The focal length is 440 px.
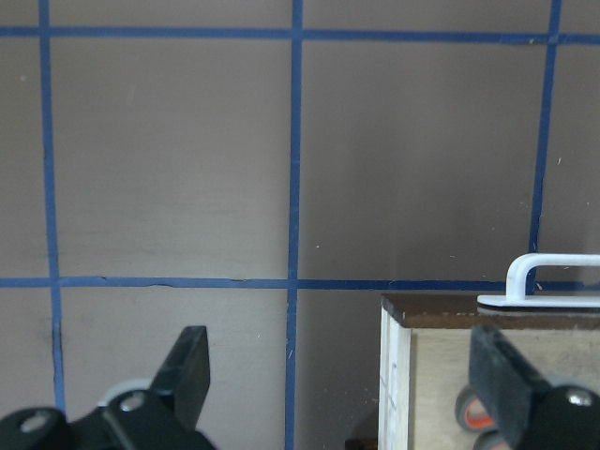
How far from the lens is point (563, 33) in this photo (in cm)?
41.2

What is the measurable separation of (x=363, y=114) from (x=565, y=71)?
0.646ft

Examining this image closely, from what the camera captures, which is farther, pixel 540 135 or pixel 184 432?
pixel 540 135

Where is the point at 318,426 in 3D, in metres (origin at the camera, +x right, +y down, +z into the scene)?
(0.011, 0.211, 0.458)

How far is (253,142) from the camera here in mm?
424

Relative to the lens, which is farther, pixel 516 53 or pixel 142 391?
pixel 516 53

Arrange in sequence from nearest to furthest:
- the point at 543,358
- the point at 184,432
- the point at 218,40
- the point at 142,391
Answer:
the point at 184,432, the point at 142,391, the point at 543,358, the point at 218,40

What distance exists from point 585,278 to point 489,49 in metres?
0.247

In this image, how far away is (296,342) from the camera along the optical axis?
44.8 cm

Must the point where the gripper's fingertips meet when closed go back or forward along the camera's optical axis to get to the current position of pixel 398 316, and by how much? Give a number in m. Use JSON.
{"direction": "forward", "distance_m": 0.118}

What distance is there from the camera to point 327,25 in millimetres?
411

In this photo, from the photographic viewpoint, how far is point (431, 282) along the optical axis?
44.0cm

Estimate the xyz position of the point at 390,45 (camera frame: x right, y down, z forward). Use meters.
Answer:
(0.078, -0.169, 0.414)

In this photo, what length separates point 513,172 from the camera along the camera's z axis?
0.428 meters

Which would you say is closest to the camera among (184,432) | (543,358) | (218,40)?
(184,432)

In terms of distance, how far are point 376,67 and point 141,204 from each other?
26.4 cm

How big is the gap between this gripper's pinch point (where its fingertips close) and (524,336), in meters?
0.236

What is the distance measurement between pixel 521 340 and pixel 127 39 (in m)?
0.431

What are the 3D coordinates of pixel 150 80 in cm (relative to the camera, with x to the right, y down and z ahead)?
(-14.9, -13.7, 41.6)

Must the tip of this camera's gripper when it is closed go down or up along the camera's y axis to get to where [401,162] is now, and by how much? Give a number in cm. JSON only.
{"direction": "up", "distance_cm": 9.8}

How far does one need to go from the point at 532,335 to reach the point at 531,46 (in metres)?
0.269

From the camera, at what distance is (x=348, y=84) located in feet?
1.371

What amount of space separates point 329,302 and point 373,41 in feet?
0.840

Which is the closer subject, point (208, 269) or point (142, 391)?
point (142, 391)

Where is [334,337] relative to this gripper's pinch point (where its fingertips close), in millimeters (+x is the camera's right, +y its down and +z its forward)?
(16, 78, 288)

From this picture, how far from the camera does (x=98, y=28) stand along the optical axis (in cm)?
41.0

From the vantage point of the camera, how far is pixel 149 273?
0.438 meters
